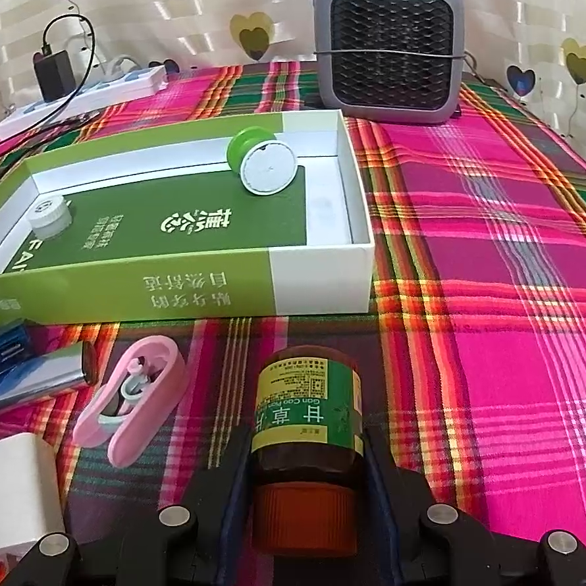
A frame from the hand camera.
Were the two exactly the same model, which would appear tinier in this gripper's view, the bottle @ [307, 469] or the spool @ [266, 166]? The spool.
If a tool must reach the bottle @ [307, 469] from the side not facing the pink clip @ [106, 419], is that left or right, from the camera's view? Right.
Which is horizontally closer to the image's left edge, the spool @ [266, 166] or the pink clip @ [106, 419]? The pink clip.
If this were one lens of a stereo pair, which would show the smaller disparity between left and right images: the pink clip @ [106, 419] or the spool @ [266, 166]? The spool.
